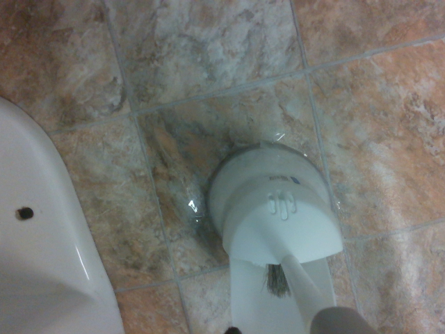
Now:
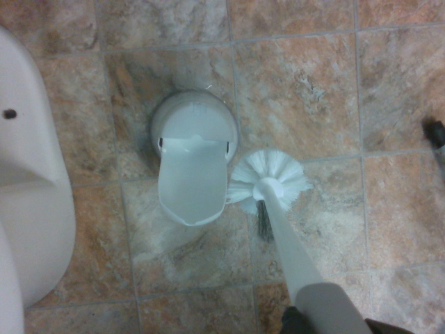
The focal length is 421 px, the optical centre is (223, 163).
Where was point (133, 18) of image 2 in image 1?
[168, 61]
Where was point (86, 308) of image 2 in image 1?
out of view
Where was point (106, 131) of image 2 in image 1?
[151, 214]
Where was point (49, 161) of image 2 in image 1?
[83, 267]
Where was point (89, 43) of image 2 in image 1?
[115, 104]
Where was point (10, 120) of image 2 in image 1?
[26, 222]
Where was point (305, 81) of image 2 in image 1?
[421, 108]
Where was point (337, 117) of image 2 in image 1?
out of view
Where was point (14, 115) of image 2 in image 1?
[31, 215]
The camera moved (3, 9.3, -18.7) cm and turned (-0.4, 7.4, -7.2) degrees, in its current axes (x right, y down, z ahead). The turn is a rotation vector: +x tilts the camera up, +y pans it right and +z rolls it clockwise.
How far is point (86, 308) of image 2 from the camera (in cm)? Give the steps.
In image 1: out of view, so can't triangulate
Depth ≈ 70.1 cm
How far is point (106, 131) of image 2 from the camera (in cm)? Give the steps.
In image 1: (151, 214)
Lens distortion: small
With the camera's turn undone = (151, 214) rotated by (0.4, -7.4, 7.2) degrees = (88, 199)
Disparity in y = 199 - 131 = 68 px
Pixels from centre = 199 - 163 = 36 px
Depth = (focal length × move down - pixels from centre × move ahead) / disparity = (421 × 9.3 - 36 × (-18.7)) / 68 = (3915.3 - (-673.2)) / 68 = 4588.5 / 68 = 67.5 cm
